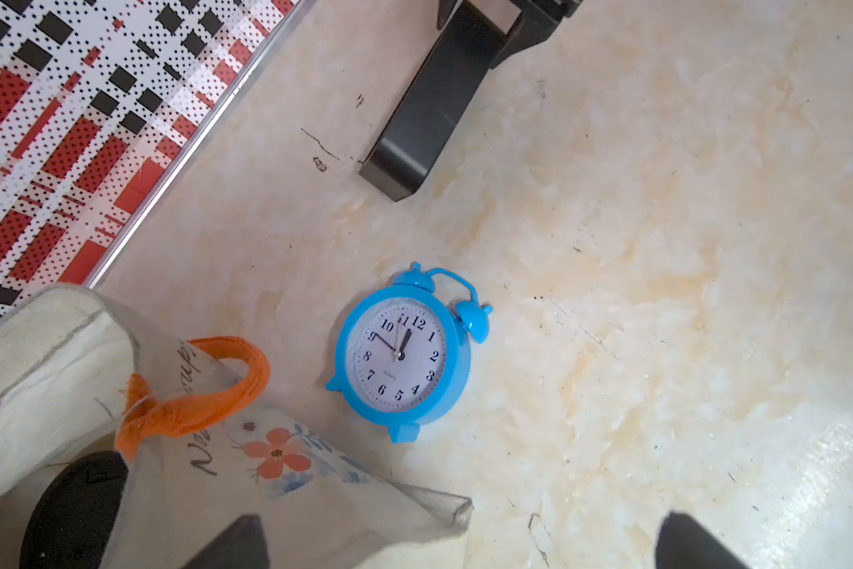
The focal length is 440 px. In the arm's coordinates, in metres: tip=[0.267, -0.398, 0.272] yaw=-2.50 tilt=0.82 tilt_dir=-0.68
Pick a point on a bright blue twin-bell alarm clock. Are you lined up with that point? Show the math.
Bright blue twin-bell alarm clock: pixel (403, 351)
Going straight down, the gripper lands at: (546, 472)
Offset right in the image ~ -0.107 m
Offset up in the image ~ 0.086 m
Image right, in the arm's axes = (cos(yaw), sin(yaw)) = (cos(-2.50), sin(-2.50)) = (-0.801, -0.598)
Image up, in the arm's axes = (-sin(yaw), cos(yaw)) = (0.598, -0.801)
Move = offset right * image right + offset up * image up = -0.107 * (-0.801, -0.598) + 0.086 * (0.598, -0.801) = (0.137, -0.005) m
Goal = tip + move = (0.267, -0.398) + (0.137, -0.005) = (0.404, -0.403) m
Length of the move = sqrt(0.137**2 + (-0.005)**2) = 0.137 m
Lined up (within 0.02 m)? 0.137 >= 0.02, so no
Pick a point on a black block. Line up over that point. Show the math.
Black block: pixel (435, 100)
Going straight down, the gripper lands at: (546, 472)
Offset right in the image ~ -0.063 m
Offset up in the image ~ 0.257 m
Image right, in the arm's axes = (cos(yaw), sin(yaw)) = (cos(-2.50), sin(-2.50)) = (-0.801, -0.598)
Image up, in the arm's axes = (-sin(yaw), cos(yaw)) = (0.598, -0.801)
Move = offset right * image right + offset up * image up = -0.063 * (-0.801, -0.598) + 0.257 * (0.598, -0.801) = (0.204, -0.168) m
Goal = tip + move = (0.267, -0.398) + (0.204, -0.168) = (0.471, -0.566) m
Length of the move = sqrt(0.204**2 + (-0.168)**2) = 0.264 m
Lined up to begin with (within 0.02 m)? 0.264 >= 0.02, so no
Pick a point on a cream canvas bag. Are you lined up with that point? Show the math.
Cream canvas bag: pixel (29, 364)
Going straight down, the gripper lands at: (546, 472)
Offset right in the image ~ -0.234 m
Offset up in the image ~ 0.053 m
Image right, in the arm's axes = (cos(yaw), sin(yaw)) = (cos(-2.50), sin(-2.50)) = (-0.801, -0.598)
Image up, in the arm's axes = (-sin(yaw), cos(yaw)) = (0.598, -0.801)
Move = offset right * image right + offset up * image up = -0.234 * (-0.801, -0.598) + 0.053 * (0.598, -0.801) = (0.219, 0.097) m
Goal = tip + move = (0.267, -0.398) + (0.219, 0.097) = (0.486, -0.301) m
Length of the move = sqrt(0.219**2 + 0.097**2) = 0.240 m
Lined up (within 0.02 m)? 0.240 >= 0.02, so no
